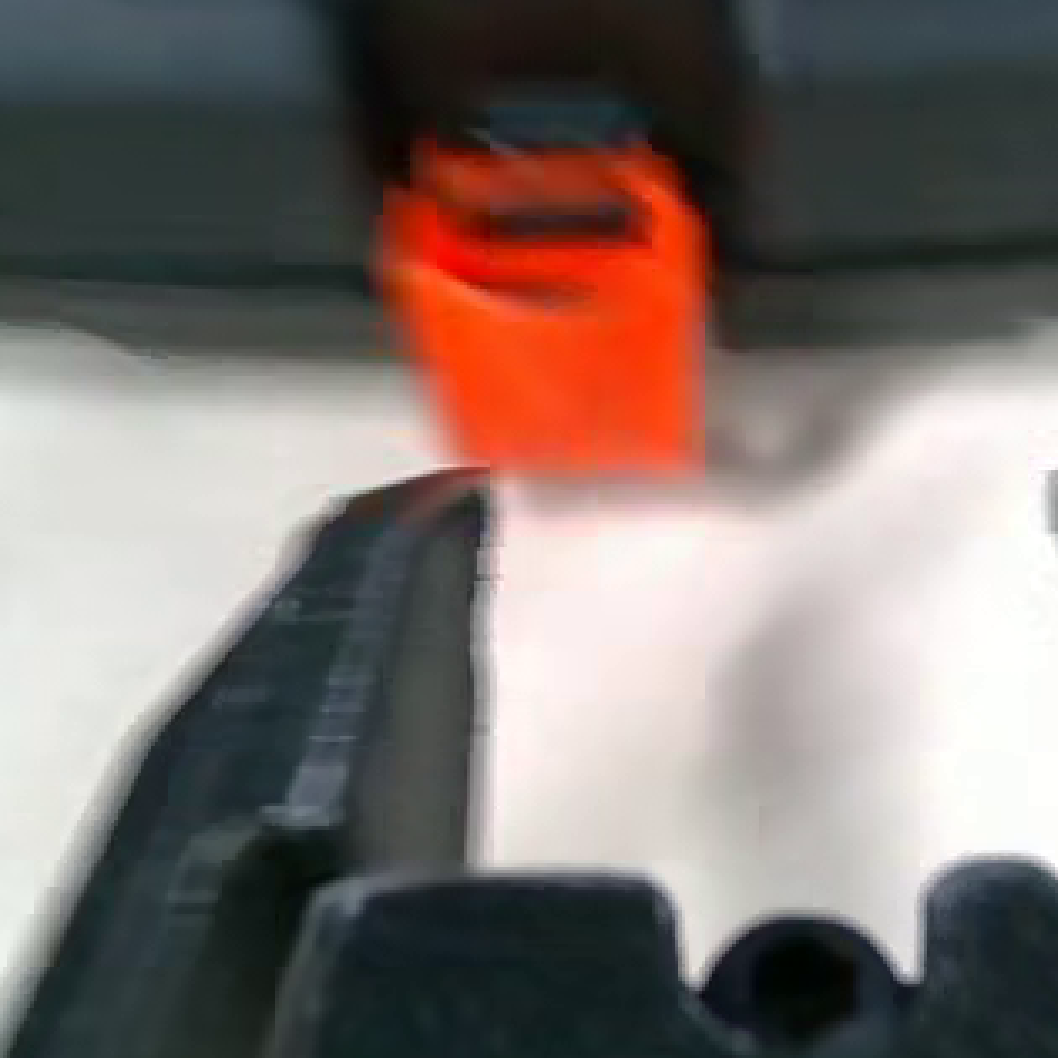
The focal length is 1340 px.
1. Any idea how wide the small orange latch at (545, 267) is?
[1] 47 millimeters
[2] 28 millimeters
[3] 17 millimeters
[2] 28 millimeters
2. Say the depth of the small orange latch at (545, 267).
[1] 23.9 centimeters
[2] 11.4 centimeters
[2] 11.4 centimeters
